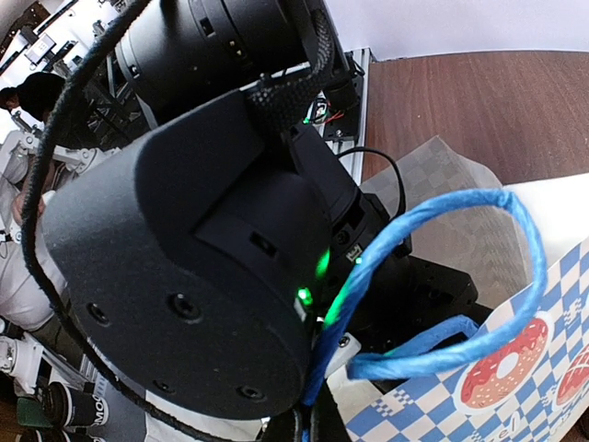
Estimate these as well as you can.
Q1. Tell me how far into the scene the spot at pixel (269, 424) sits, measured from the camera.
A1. approx. 6.3 cm

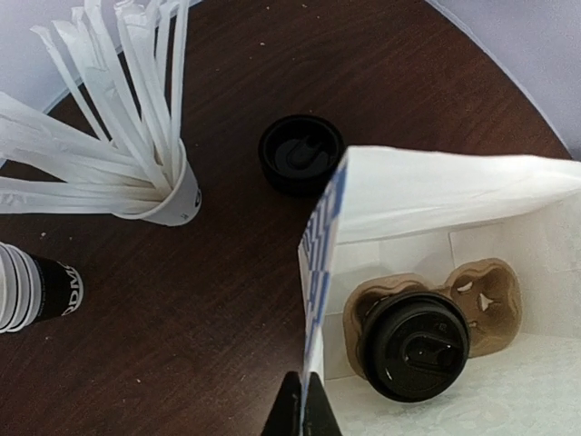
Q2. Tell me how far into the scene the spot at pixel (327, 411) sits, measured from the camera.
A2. approx. 6.8 cm

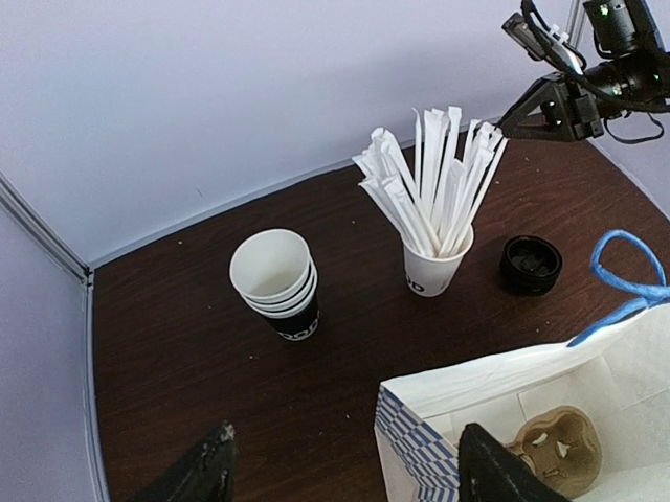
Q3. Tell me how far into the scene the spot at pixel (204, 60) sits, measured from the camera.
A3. approx. 43.2 cm

